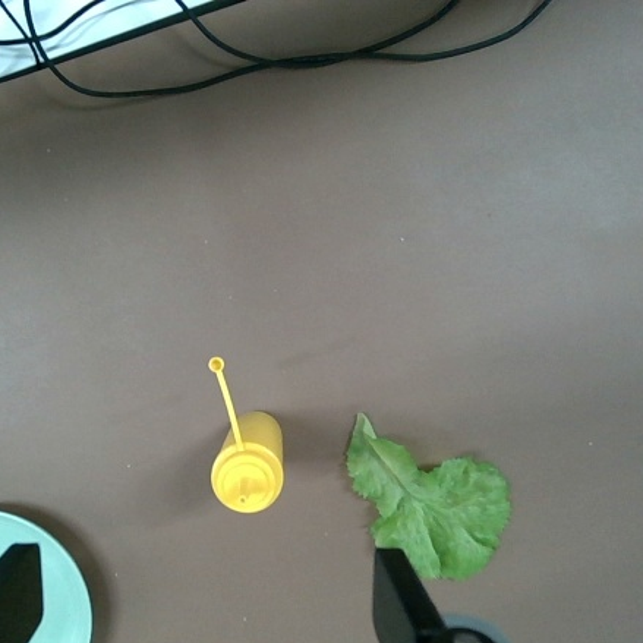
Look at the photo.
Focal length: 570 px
sideways offset of the ruffled green lettuce leaf located at (432, 506) from fingertips = Right: 7 in.
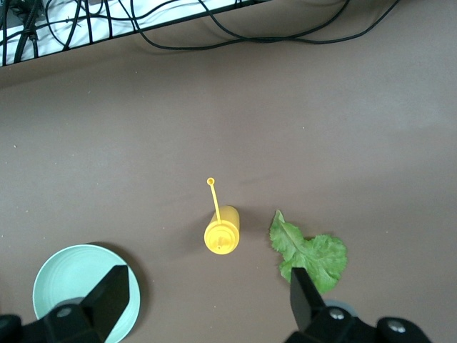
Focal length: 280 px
sideways offset of the green lettuce leaf located at (310, 257) from fingertips = Right: 6 in.
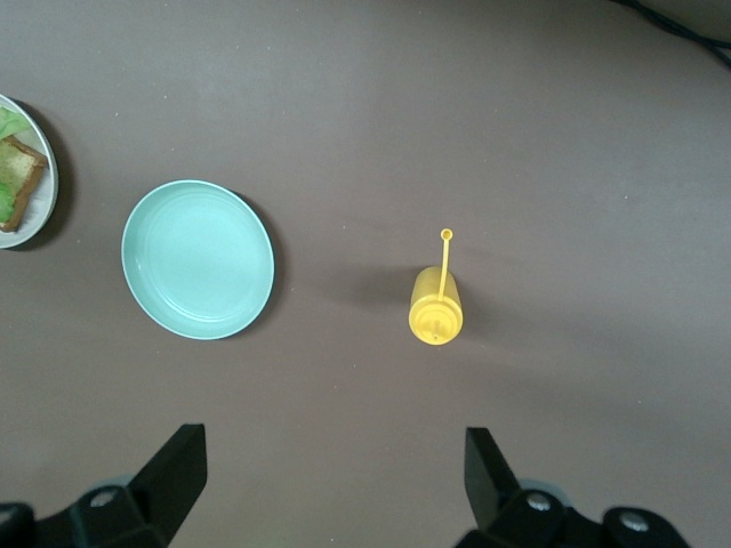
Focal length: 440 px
sideways offset of the bottle located at (438, 308) from fingertips = Right: 3 in.
